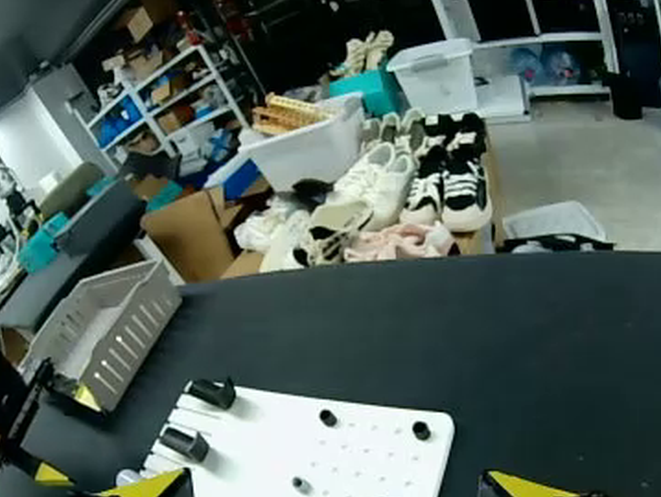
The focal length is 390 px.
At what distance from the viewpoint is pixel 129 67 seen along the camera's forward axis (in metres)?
3.50

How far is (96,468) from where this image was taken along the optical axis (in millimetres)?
369

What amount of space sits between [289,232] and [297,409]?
0.75 metres

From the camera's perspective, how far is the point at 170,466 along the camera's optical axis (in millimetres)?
316

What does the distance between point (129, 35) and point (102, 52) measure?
2.016 feet

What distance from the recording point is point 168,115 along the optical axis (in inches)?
146.78

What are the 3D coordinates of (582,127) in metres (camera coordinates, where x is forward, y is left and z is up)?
(2.099, -1.618, 0.892)

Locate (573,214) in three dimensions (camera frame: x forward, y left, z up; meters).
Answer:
(1.438, -1.029, 0.198)

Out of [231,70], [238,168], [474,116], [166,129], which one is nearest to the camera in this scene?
[474,116]

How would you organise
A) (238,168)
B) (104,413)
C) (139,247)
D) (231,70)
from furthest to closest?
1. (231,70)
2. (238,168)
3. (139,247)
4. (104,413)

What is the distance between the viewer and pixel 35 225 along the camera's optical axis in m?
2.85

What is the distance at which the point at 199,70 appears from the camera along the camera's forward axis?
11.158ft

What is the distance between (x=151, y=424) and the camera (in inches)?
15.38

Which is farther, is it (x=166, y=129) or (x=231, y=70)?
(x=166, y=129)

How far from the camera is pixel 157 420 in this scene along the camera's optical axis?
15.45 inches

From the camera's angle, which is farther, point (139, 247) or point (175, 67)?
point (175, 67)

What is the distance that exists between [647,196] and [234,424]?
6.494 ft

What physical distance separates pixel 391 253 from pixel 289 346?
372mm

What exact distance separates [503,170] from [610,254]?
1884mm

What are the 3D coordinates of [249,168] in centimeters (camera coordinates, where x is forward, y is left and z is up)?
(232.9, 49.0, 50.5)

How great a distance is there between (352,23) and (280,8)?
77.3cm

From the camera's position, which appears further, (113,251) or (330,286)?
(113,251)

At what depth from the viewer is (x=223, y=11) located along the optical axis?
2.99m
